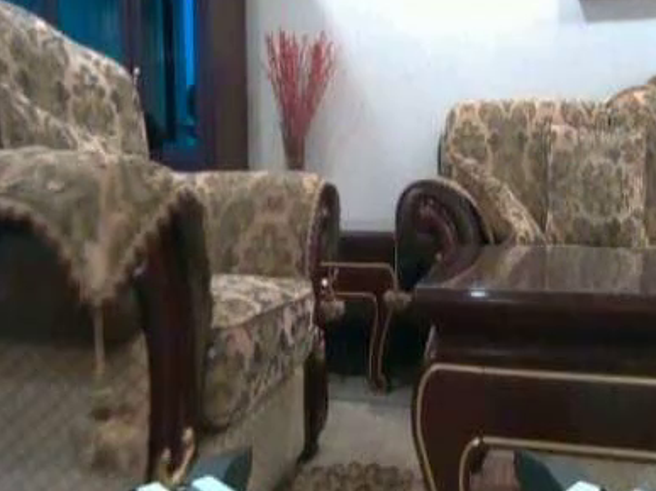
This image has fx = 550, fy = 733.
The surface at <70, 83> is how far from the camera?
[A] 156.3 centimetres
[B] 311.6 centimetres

[A] 156.3 centimetres

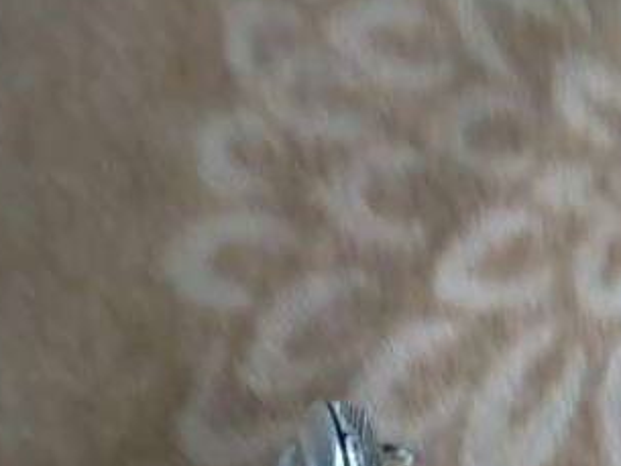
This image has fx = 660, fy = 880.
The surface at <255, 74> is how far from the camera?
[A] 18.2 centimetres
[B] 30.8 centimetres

[B] 30.8 centimetres

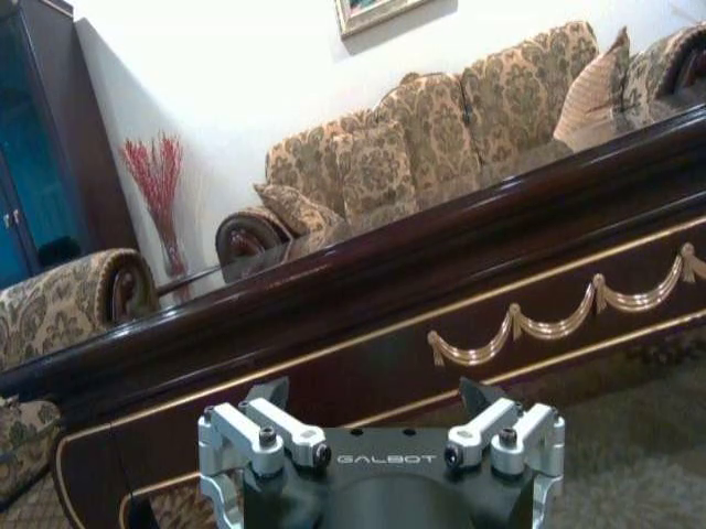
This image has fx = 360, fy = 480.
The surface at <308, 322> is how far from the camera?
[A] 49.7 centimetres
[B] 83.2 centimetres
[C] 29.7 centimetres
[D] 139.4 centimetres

[A] 49.7 centimetres

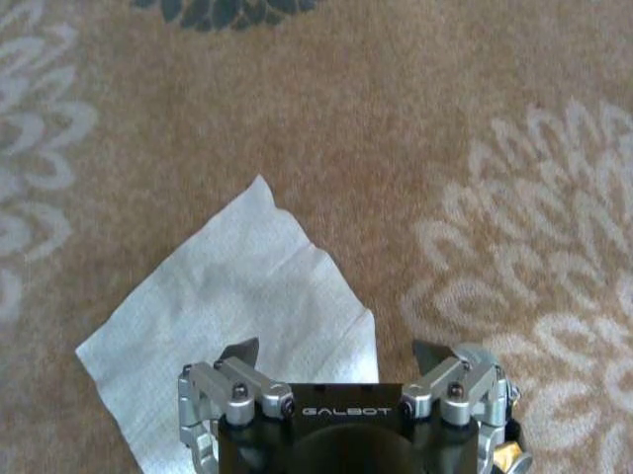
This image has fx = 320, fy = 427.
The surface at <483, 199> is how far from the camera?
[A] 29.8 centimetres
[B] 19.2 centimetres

[A] 29.8 centimetres

